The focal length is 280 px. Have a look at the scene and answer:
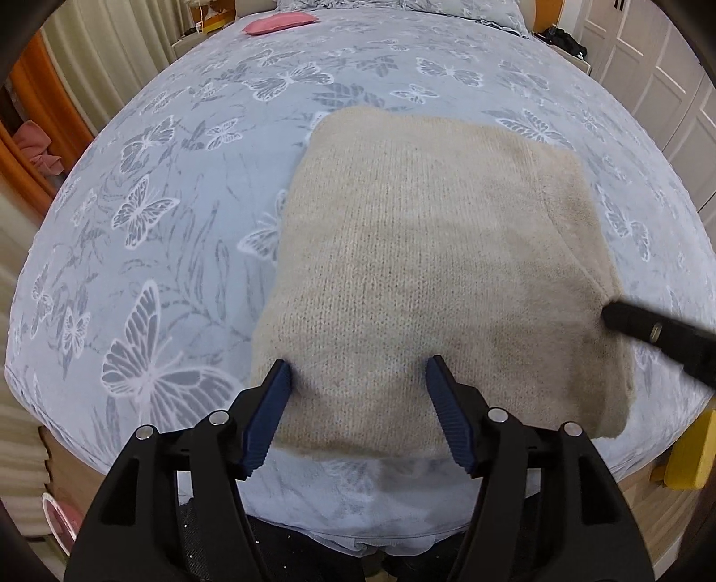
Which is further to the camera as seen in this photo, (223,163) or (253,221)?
(223,163)

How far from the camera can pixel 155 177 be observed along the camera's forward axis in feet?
0.844

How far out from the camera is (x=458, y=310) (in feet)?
0.388

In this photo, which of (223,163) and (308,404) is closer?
(308,404)

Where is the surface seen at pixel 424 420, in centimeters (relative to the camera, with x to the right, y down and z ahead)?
(2.9, 5.6, 10.9)

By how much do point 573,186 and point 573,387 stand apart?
0.153 metres

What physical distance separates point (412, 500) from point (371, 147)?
8.99 inches

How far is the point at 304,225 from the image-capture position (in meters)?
0.144

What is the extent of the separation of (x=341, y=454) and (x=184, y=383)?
0.128 meters

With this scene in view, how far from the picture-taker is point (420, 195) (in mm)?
144

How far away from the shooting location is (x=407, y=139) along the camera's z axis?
174 mm

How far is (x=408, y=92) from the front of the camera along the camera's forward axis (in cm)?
31.4

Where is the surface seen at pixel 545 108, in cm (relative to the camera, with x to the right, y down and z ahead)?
(34.2, -33.3, 32.9)

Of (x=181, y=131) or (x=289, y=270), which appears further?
(x=181, y=131)

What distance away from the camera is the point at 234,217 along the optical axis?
22.3 cm

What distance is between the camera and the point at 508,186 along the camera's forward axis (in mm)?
155

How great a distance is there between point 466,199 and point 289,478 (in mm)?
199

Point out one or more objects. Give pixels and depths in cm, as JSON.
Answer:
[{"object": "folded beige sweater", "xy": [428, 268], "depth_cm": 12.4}, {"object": "butterfly bedspread", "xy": [148, 214], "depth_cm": 23.2}]
